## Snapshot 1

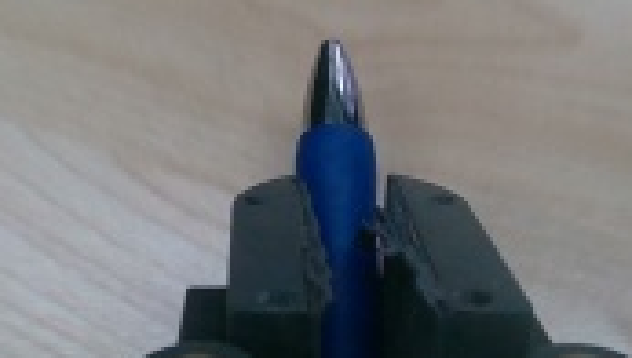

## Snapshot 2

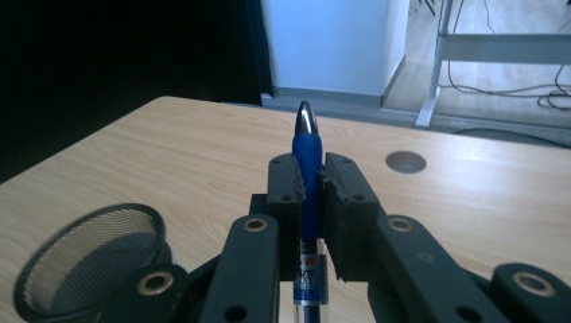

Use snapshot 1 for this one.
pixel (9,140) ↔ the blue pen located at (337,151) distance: 68mm
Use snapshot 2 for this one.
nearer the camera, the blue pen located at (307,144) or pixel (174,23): the blue pen located at (307,144)
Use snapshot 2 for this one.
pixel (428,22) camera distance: 3211mm
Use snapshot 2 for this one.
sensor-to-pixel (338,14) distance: 1617mm
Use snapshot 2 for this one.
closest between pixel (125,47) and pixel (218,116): pixel (218,116)
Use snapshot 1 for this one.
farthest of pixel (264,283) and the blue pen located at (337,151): the blue pen located at (337,151)
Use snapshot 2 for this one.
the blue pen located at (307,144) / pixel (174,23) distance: 1561mm
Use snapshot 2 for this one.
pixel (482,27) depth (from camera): 2458mm
